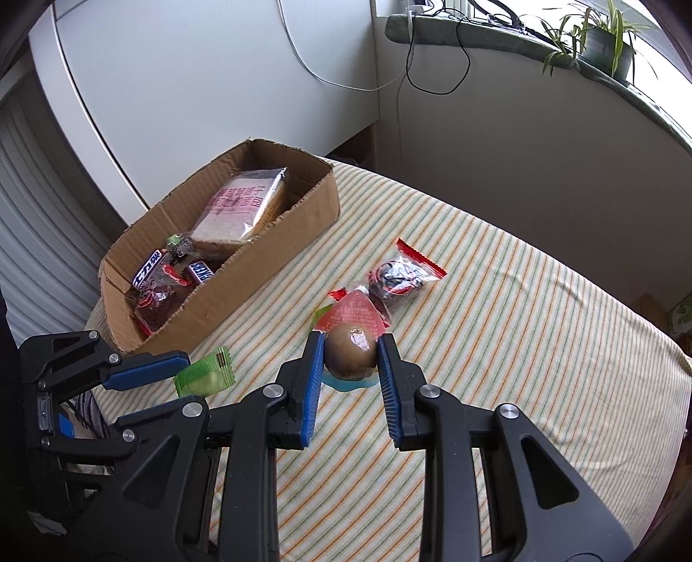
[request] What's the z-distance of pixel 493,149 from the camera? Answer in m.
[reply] 0.512
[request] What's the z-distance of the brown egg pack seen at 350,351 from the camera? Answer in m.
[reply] 0.111
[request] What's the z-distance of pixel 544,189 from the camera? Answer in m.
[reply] 0.484
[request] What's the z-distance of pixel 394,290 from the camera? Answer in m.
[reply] 0.199
